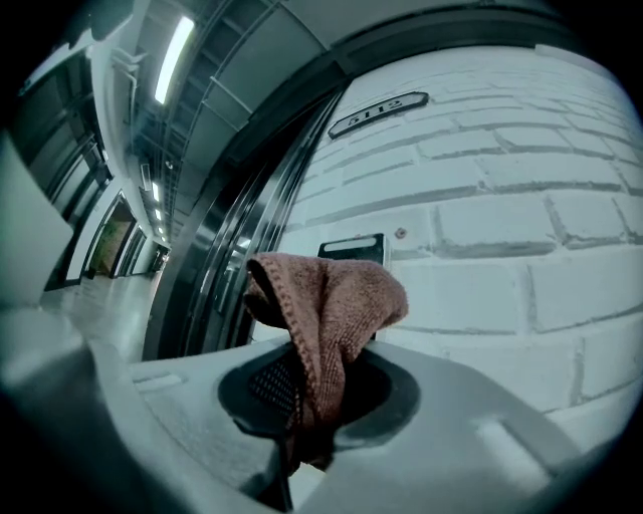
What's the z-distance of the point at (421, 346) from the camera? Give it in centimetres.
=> Roughly 9.2 cm.
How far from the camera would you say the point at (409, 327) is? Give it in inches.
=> Around 4.1 in.
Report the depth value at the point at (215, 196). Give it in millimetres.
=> I'd estimate 1920 mm.
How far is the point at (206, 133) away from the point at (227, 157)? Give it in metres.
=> approx 0.534 m
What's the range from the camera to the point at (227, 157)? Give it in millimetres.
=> It's about 1904 mm away.
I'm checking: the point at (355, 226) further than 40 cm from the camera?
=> No
